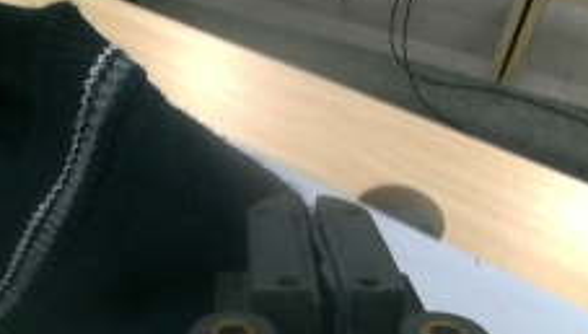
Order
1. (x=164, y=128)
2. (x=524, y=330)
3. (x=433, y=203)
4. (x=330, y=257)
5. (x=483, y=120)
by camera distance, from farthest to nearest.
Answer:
(x=483, y=120)
(x=433, y=203)
(x=524, y=330)
(x=164, y=128)
(x=330, y=257)

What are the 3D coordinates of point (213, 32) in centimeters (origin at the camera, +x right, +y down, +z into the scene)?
(-22.9, -37.6, 160.1)

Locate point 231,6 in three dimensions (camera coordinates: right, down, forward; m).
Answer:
(-0.188, -0.476, 1.705)

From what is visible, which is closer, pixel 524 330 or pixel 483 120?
pixel 524 330

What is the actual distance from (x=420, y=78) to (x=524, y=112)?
260mm

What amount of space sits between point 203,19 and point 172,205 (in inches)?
62.24

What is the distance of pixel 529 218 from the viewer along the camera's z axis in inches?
12.46

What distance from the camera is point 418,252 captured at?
0.272 m

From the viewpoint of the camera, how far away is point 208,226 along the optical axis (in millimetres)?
143

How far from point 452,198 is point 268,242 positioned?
250mm

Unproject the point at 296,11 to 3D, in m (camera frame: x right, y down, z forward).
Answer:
(0.004, -0.452, 1.691)

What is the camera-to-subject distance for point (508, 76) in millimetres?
1464

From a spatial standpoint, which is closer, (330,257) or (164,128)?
(330,257)

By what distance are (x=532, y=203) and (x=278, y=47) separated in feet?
4.239

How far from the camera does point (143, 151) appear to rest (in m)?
0.143

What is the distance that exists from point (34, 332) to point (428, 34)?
1.593m

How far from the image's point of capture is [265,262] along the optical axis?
0.087m

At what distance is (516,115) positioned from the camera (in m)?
1.395

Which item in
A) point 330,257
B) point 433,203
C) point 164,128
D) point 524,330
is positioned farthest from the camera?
point 433,203

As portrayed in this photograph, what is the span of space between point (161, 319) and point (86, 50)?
77mm

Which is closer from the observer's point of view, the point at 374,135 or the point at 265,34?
the point at 374,135

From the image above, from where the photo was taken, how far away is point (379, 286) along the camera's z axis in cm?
8.3

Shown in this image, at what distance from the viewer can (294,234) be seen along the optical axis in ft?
0.317
